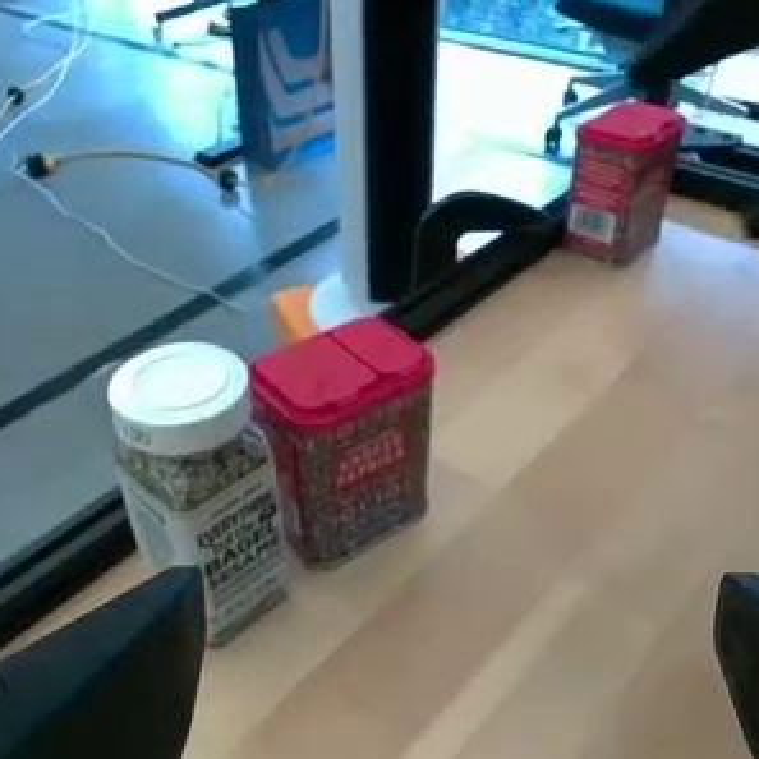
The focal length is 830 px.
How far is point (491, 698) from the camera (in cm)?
29.9
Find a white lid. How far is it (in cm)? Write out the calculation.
Position in the image: (180, 392)
Endpoints: (111, 404), (246, 394)
Apparent span = sqrt((246 - 111)**2 + (404 - 394)**2) = 135 px
Real span ~ 4.2 cm
Distance from the camera = focal length * real span / apparent span = 830 * 4.2 / 135 = 25.8 cm
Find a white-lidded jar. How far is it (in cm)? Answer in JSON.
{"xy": [190, 445], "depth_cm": 25.8}
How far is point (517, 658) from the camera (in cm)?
31.1
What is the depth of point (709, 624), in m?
0.321
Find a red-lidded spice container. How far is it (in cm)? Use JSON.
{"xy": [343, 384], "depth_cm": 30.5}
